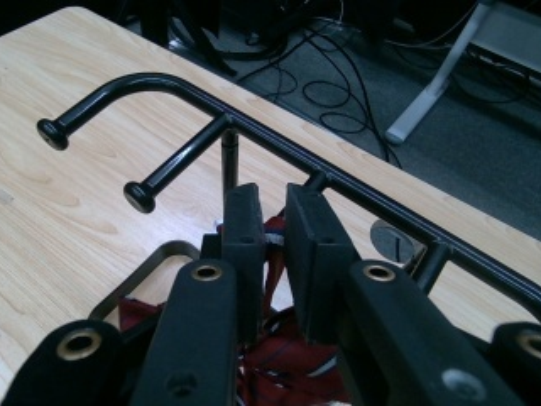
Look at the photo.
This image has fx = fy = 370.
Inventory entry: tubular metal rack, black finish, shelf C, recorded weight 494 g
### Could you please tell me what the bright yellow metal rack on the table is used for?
The rack is actually black, and its use isn't clear.

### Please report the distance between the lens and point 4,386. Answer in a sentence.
The photo places point 4,386 at a depth of 237 mm.

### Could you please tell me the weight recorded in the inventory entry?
494 g

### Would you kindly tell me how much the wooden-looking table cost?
Sorry, I can't tell its price from a photo.

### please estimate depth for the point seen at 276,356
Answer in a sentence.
From where the picture was taken, the point seen at 276,356 is about 172 mm away.

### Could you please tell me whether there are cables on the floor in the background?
Yes, there are.

